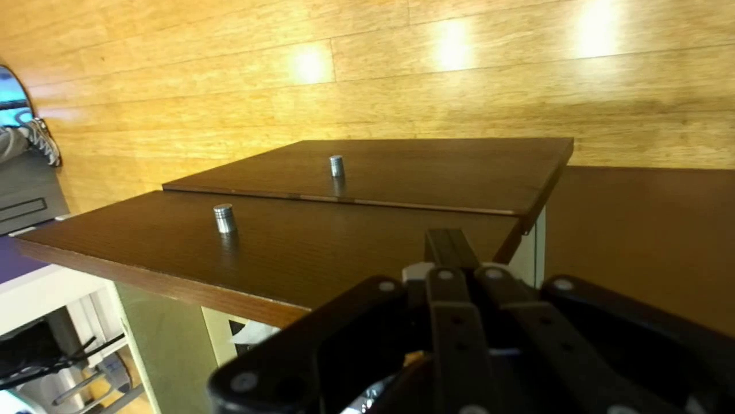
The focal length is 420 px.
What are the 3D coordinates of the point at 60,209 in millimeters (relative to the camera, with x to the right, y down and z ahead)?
(-2349, -8, 3192)

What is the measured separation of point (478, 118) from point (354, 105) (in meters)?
0.446

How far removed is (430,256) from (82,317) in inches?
114.13

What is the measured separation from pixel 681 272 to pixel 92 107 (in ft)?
9.359

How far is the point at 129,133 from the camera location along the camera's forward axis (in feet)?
7.630

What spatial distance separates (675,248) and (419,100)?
88.5 cm

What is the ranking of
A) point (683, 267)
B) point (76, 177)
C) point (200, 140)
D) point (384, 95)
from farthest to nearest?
1. point (76, 177)
2. point (200, 140)
3. point (384, 95)
4. point (683, 267)

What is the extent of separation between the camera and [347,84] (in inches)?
57.71

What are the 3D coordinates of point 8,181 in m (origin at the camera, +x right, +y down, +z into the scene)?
(-2.510, -0.195, 2.930)

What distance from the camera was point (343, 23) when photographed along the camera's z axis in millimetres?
1397

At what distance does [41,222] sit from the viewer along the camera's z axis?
123.05 inches

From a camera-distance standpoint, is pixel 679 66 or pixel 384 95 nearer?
pixel 679 66

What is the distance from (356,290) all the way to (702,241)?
694mm

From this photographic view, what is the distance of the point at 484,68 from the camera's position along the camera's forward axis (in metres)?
1.203

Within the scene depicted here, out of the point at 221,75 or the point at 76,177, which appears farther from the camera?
the point at 76,177

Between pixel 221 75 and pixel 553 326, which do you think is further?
pixel 221 75

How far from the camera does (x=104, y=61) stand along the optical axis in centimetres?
221.7

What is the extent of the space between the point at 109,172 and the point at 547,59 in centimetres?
256.5

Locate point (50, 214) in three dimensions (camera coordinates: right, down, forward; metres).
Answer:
(-2.392, 0.031, 3.158)

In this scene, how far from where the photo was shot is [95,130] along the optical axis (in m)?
2.523

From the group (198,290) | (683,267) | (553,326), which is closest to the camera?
(553,326)

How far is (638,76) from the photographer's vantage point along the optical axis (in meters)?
1.016

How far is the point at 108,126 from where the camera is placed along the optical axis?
95.43 inches
